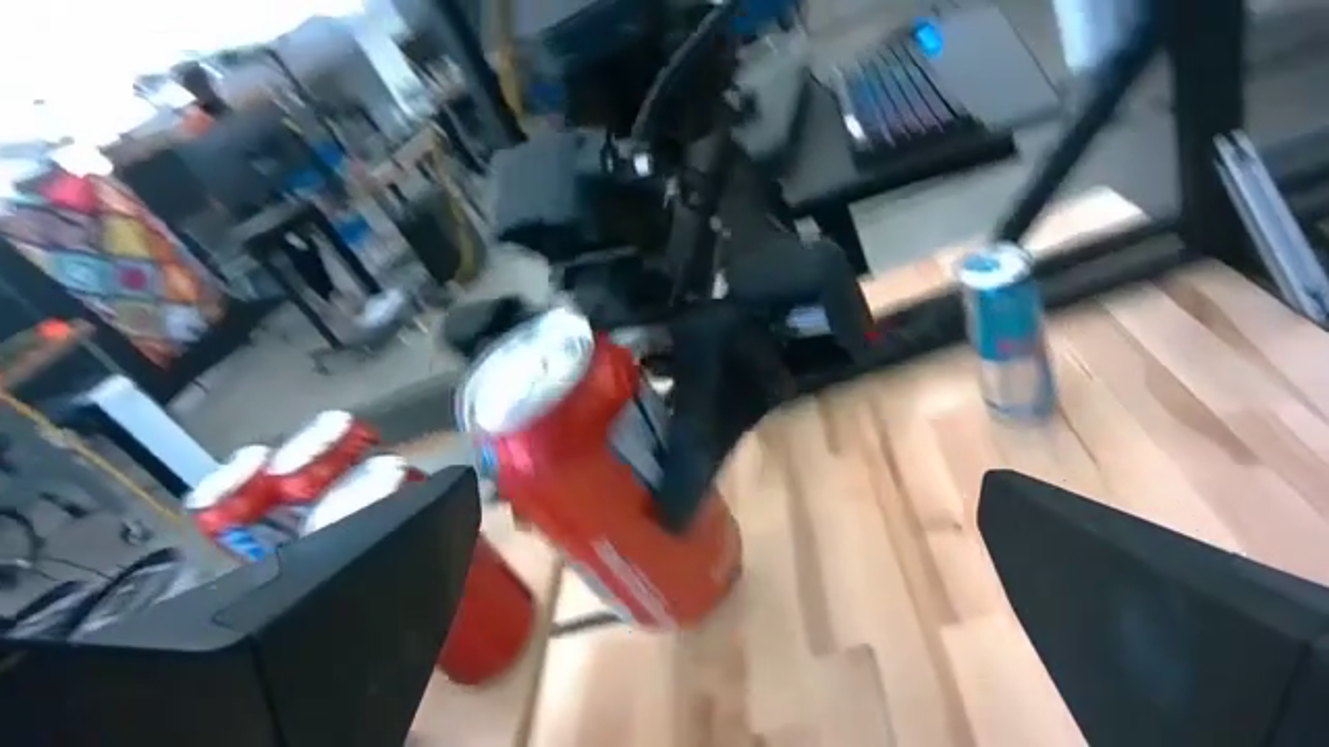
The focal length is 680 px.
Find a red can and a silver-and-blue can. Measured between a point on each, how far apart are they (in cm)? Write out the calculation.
Red can: pixel (561, 407), depth ≈ 21.3 cm
Silver-and-blue can: pixel (993, 272), depth ≈ 47.5 cm
Offset across the image ≈ 27.7 cm
Depth offset = 47.5 − 21.3 = 26.2 cm
Total distance = √(offset across the image² + depth offset²) = √(27.7² + 26.2²) = 38.1 cm
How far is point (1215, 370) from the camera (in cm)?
48.7
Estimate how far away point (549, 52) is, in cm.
25.6
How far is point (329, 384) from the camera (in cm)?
392.6
